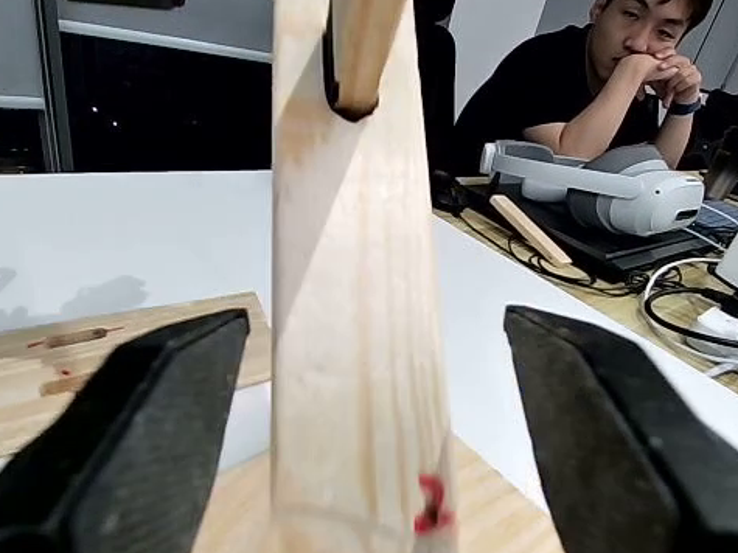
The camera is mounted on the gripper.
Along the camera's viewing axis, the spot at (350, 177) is 3.8 in out.
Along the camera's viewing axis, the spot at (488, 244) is 22.5 in out.
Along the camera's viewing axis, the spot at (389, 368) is 3.4 in out.
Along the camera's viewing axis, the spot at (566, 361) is 3.1 in out.
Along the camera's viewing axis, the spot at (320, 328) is 3.4 in out.
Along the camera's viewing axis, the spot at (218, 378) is 3.5 in out.
